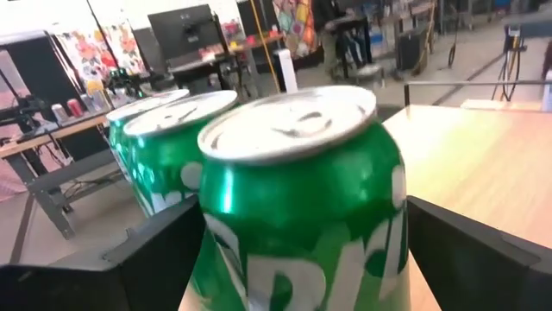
Q: If y counts upward from the bottom of the image, does min(y of the slim canned beverage at (304, 190), y of the can at (129, 111)) equal the y of the slim canned beverage at (304, 190)?
A. yes
B. no
A: A. yes
Q: If a sensor reports each object's distance from the lens in meters, which reading would be lower, the slim canned beverage at (304, 190) or the can at (129, 111)?
A. the can
B. the slim canned beverage
A: B. the slim canned beverage
Q: If you listed the objects in the order a Hebrew reader scans a line, which comes first, the can at (129, 111) or the slim canned beverage at (304, 190)?
A. the can
B. the slim canned beverage
A: B. the slim canned beverage
Q: If a pan meant to centre the can at (129, 111) went the right way but far too far, which edge of the view would the can at (129, 111) drift toward, right or left?
A. left
B. right
A: B. right
